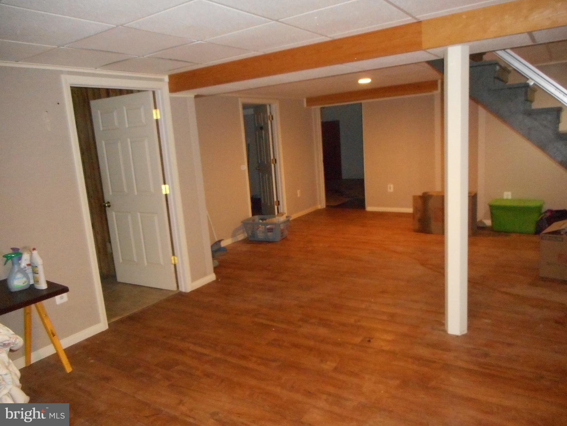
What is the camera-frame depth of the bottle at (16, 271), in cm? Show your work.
Edge pixels: (11, 252), (20, 290)
Real size parallel to the image plane ≈ 25.4 cm
Size in pixels = sqrt((20 - 11)^2 + (290 - 252)^2) = 39 px
Focal length ≈ 410 px
Depth = focal length * real size / size in pixels = 410 * 25.4 / 39 = 267.0 cm
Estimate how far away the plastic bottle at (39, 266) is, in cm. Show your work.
Edge pixels: (33, 247), (41, 289)
Real size parallel to the image plane ≈ 27.1 cm
Size in pixels = sqrt((41 - 33)^2 + (289 - 247)^2) = 43 px
Depth = focal length * real size / size in pixels = 410 * 27.1 / 43 = 258.4 cm
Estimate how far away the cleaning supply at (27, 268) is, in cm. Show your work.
Edge pixels: (27, 247), (30, 284)
Real size parallel to the image plane ≈ 24.7 cm
Size in pixels = sqrt((30 - 27)^2 + (284 - 247)^2) = 37 px
Depth = focal length * real size / size in pixels = 410 * 24.7 / 37 = 273.7 cm
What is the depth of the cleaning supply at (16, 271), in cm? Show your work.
Edge pixels: (11, 252), (20, 290)
Real size parallel to the image plane ≈ 25.4 cm
Size in pixels = sqrt((20 - 11)^2 + (290 - 252)^2) = 39 px
Depth = focal length * real size / size in pixels = 410 * 25.4 / 39 = 267.0 cm
